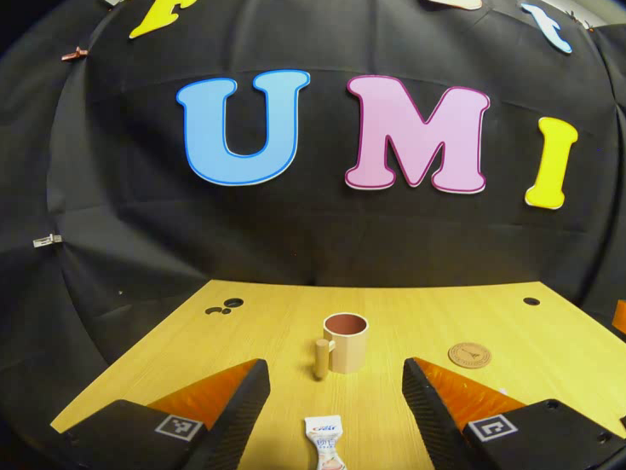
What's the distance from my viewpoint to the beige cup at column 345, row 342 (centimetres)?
39.5

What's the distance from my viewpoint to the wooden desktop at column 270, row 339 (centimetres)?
51.9

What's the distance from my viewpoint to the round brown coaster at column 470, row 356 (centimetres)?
41.1

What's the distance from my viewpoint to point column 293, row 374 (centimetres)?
41.3

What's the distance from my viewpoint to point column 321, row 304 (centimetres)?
65.7

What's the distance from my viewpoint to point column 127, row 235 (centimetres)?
66.9

